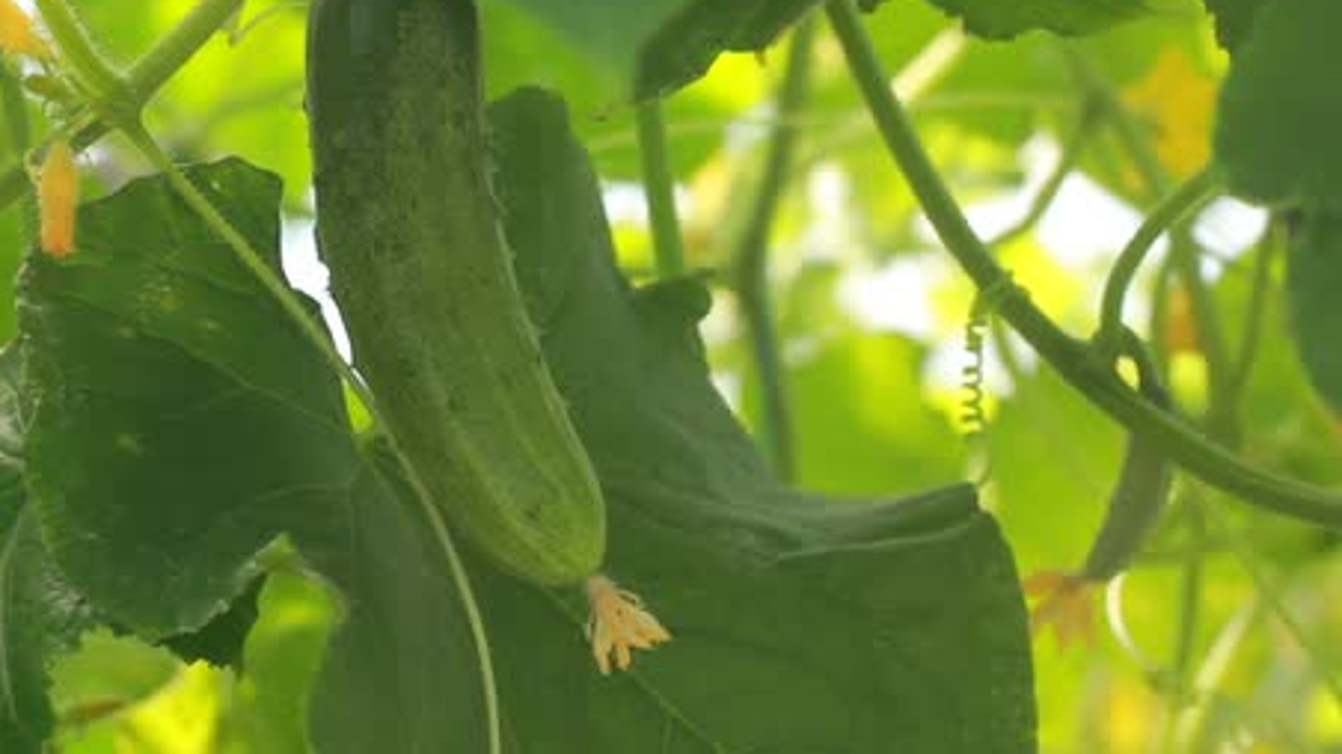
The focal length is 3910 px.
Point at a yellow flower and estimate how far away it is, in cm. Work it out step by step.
Pixel: (1177, 111)
Endpoints: (1165, 48), (1189, 173)
Size in pixels = sqrt((1189 - 1165)^2 + (173 - 48)^2) = 127 px
Real size: about 3.6 cm
Depth = focal length * real size / size in pixels = 3910 * 3.6 / 127 = 110.8 cm
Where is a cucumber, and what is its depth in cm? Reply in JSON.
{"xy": [437, 268], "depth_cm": 74.5}
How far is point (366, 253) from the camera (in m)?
0.75
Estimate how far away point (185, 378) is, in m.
0.79
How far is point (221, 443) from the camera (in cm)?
79.2
